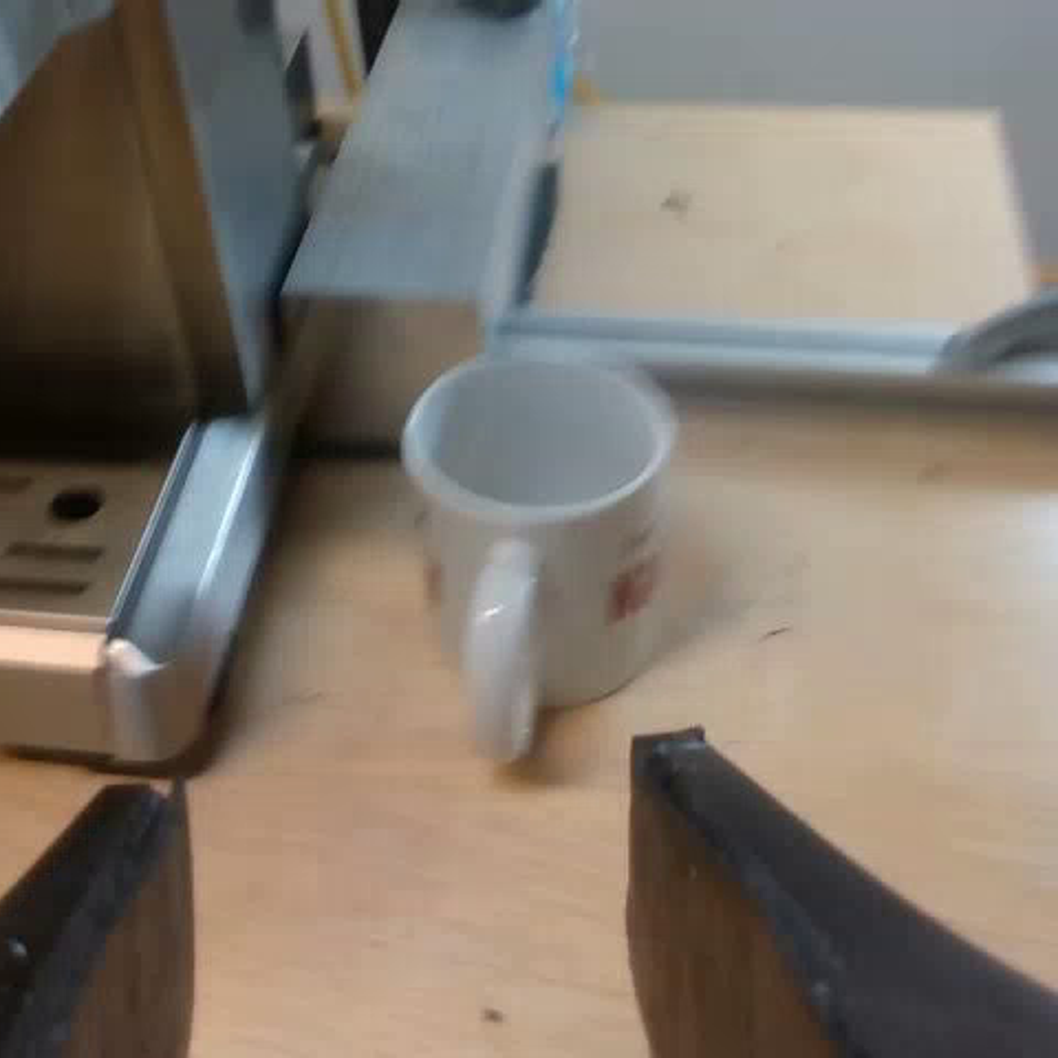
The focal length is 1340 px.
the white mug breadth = 6.8cm
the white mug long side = 12.5cm
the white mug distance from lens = 43.7cm
